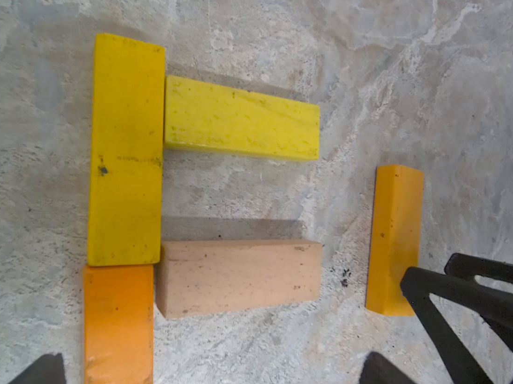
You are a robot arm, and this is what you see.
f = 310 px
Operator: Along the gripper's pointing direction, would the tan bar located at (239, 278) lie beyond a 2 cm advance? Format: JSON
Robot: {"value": true}
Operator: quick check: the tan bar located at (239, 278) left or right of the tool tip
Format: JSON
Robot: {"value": "right"}
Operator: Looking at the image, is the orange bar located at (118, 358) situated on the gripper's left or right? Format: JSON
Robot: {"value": "left"}
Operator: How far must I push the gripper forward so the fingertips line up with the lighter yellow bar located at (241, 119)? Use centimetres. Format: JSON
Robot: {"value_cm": 8.6}
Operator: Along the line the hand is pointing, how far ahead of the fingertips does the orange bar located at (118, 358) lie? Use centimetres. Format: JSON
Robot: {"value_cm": 2.2}
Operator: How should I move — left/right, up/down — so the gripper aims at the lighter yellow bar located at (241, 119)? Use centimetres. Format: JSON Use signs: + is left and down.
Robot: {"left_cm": -1.5, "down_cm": -4.7}
